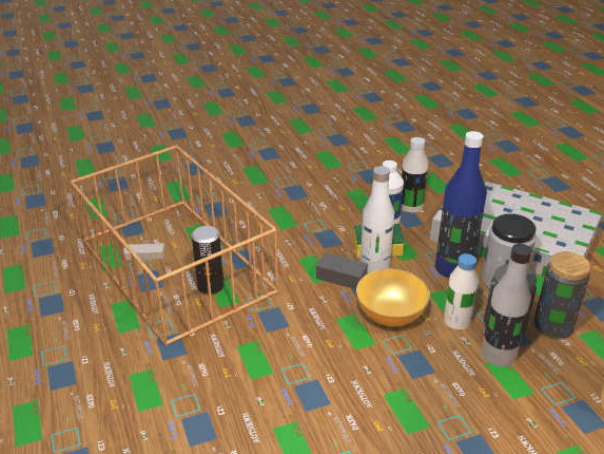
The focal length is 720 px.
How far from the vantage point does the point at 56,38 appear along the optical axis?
2.50m

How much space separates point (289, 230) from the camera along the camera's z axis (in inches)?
61.62

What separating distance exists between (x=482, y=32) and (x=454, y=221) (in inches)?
53.57

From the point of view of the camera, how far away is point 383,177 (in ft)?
4.32

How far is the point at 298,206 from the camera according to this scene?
1641 millimetres

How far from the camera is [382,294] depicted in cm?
137.8

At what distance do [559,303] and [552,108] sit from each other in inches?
37.11

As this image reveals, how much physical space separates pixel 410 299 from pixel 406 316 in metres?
0.10

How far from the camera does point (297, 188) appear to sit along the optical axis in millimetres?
1702

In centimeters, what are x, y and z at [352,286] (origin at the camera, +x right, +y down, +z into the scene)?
(9.9, 11.6, 140.6)

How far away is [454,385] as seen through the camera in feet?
3.97

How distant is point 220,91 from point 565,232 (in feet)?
3.63

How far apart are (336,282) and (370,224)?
139 mm

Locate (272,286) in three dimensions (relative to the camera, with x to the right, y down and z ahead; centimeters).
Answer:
(-5.8, 11.7, 140.3)

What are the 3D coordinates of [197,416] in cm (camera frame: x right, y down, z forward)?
(-16.9, 30.6, 115.5)

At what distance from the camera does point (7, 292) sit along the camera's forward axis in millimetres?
1399

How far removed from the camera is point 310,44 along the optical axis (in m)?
2.42
